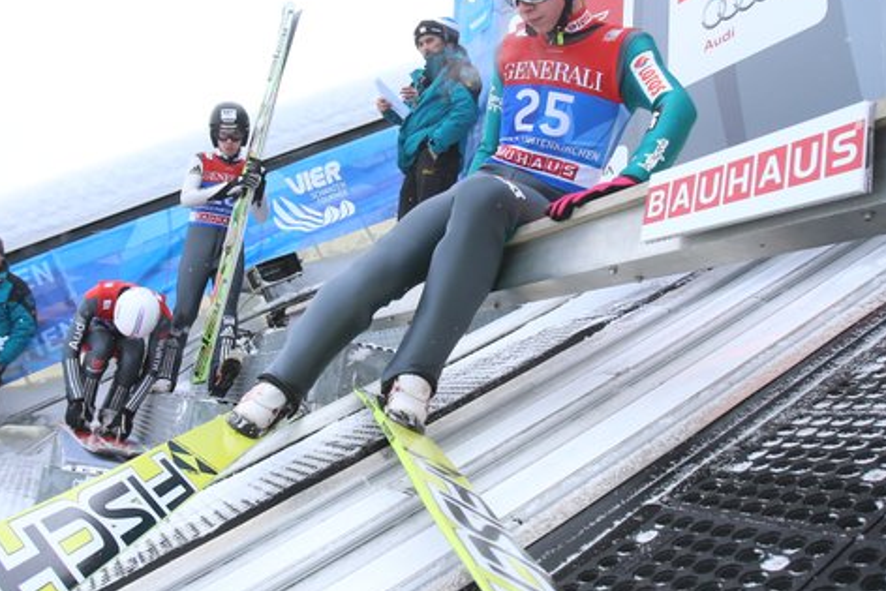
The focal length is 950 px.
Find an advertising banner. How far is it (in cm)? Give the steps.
Pixel: (764, 175)
Edges: (642, 218), (871, 137)
Size in pixels = sqrt((871 - 642)**2 + (218 - 137)**2) = 243 px
Actual size ~ 57.3 cm
Distance = focal length * actual size / size in pixels = 950 * 57.3 / 243 = 224.0 cm
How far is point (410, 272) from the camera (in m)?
3.08
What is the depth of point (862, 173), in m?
2.03
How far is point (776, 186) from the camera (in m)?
2.21
